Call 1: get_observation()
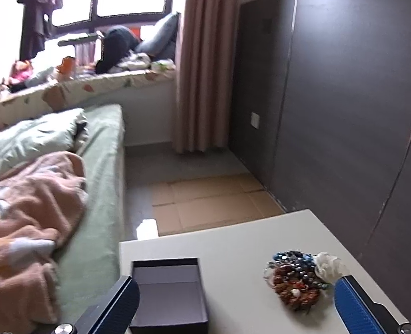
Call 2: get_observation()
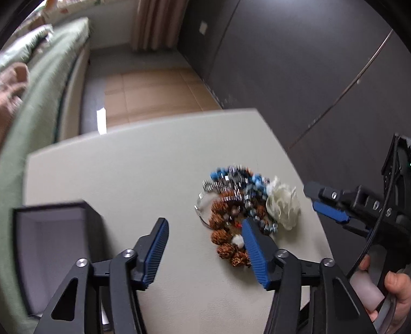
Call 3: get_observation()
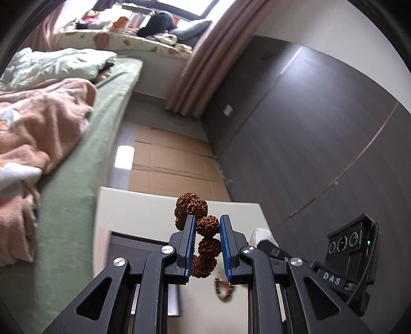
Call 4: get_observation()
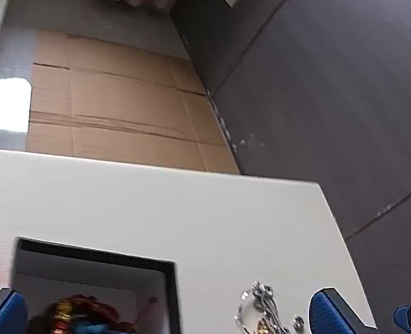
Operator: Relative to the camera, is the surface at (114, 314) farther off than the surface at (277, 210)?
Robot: nope
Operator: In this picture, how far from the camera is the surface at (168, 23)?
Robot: 162.5 centimetres
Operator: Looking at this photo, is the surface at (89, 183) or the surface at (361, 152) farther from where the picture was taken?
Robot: the surface at (361, 152)
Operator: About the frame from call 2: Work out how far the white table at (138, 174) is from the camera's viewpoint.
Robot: 19.8 centimetres
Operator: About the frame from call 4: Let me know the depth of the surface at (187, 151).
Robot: 107.9 centimetres
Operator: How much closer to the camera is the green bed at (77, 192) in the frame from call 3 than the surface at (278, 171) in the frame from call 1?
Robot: 108.8 centimetres
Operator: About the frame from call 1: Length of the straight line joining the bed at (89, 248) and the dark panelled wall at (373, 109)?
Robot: 90.6 centimetres
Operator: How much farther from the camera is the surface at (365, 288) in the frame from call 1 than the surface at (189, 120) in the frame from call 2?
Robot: 6.9 centimetres
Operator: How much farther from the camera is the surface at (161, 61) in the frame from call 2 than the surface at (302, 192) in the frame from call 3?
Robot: 46.6 centimetres
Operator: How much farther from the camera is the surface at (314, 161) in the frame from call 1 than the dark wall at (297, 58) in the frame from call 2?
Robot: 54.8 centimetres
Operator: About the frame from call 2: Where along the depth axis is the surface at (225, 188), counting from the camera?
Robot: 21.3 centimetres
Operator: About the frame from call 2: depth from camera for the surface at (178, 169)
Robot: 21.6 centimetres
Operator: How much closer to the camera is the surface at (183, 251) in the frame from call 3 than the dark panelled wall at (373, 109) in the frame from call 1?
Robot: 59.9 centimetres
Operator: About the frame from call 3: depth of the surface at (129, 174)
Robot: 84.2 centimetres
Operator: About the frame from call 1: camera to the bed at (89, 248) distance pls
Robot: 43.6 centimetres
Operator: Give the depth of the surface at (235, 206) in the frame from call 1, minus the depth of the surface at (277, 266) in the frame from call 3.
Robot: 126.3 centimetres
